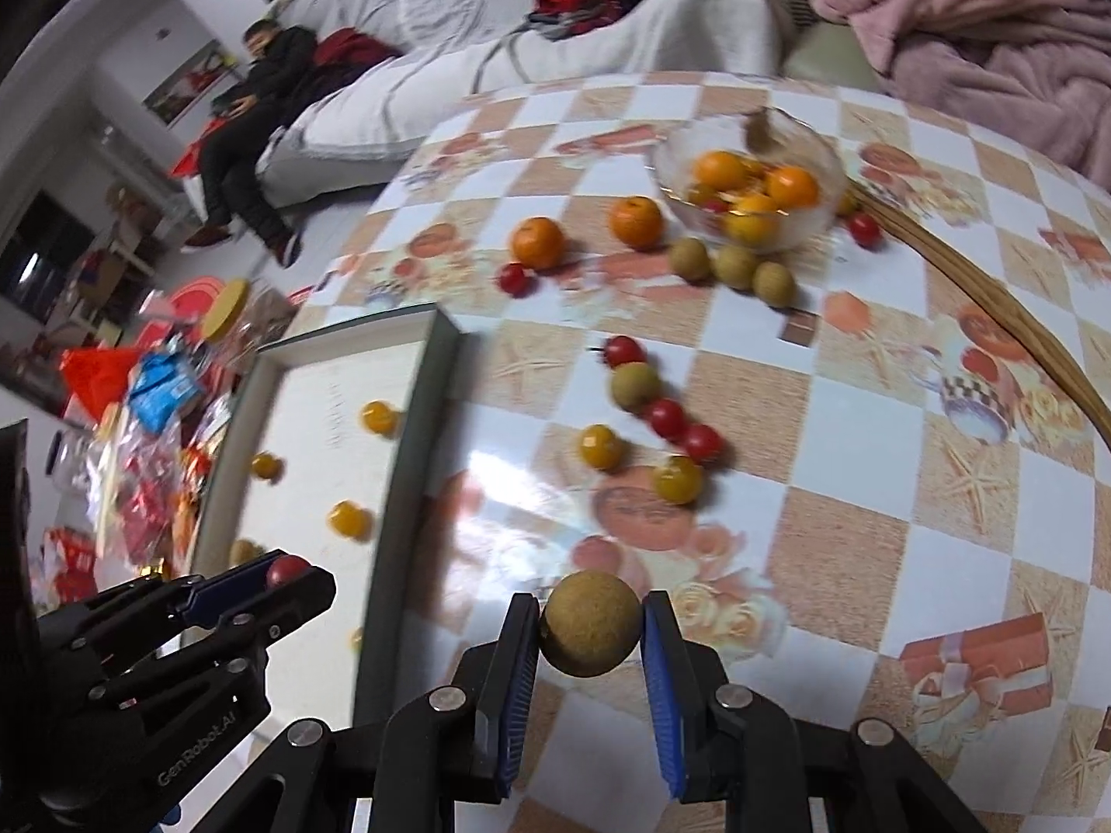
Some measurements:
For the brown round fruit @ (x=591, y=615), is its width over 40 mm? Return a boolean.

false

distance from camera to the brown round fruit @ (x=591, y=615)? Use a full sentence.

The picture puts the brown round fruit @ (x=591, y=615) at a depth of 104 mm.

